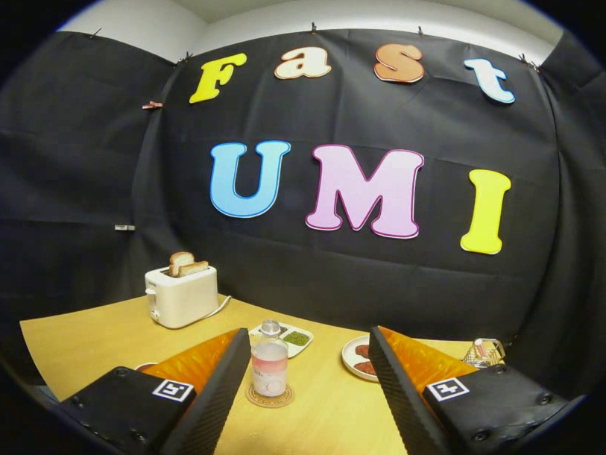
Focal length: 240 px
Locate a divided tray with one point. column 295, row 337
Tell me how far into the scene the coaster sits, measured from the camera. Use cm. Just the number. 31.1
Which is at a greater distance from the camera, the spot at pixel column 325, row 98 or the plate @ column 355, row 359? spot at pixel column 325, row 98
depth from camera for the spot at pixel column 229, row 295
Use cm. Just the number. 84.7
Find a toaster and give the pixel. column 182, row 295
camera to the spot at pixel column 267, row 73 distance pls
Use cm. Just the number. 80.3
